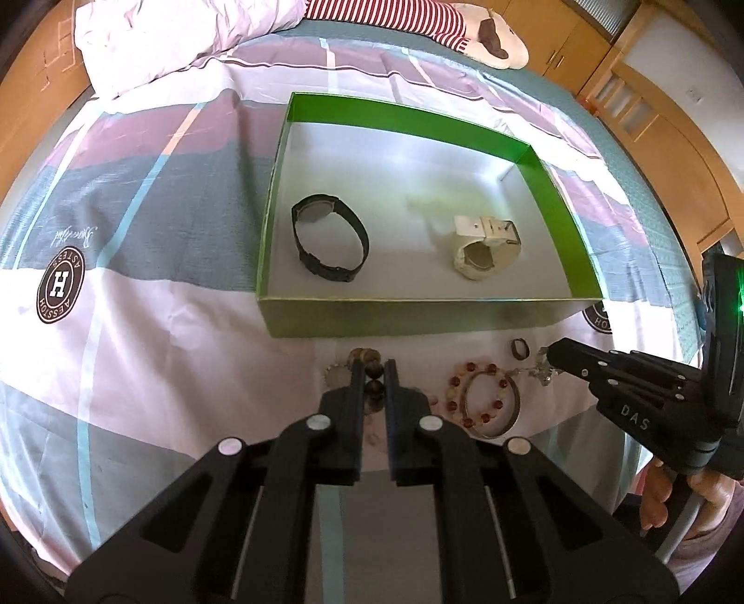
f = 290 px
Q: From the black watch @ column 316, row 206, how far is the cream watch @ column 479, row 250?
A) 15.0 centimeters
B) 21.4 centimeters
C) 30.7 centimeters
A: A)
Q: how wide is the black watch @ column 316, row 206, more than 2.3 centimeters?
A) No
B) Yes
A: B)
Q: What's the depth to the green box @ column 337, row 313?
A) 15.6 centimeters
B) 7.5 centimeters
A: A)
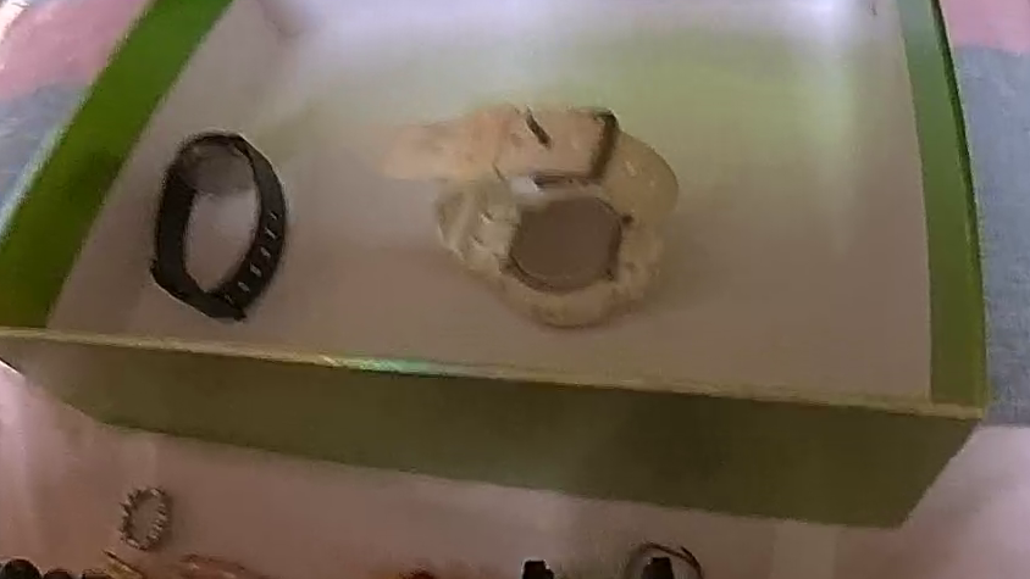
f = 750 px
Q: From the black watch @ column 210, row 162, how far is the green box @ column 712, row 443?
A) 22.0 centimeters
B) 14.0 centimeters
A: A)
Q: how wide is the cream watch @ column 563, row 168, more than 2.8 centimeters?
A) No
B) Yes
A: B)
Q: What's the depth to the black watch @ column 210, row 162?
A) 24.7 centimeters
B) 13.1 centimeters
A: A)
